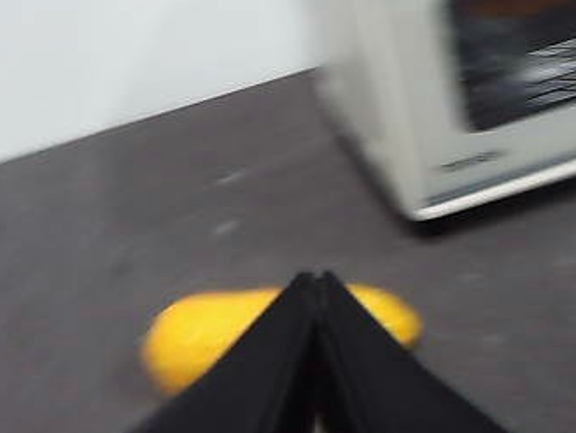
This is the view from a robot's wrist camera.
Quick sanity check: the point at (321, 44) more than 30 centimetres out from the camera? yep
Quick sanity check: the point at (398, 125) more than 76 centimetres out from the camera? nope
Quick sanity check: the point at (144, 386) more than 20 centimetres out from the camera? yep
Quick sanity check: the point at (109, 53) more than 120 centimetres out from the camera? nope
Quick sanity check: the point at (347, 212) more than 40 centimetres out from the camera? yep
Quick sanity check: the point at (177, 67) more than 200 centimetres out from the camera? nope
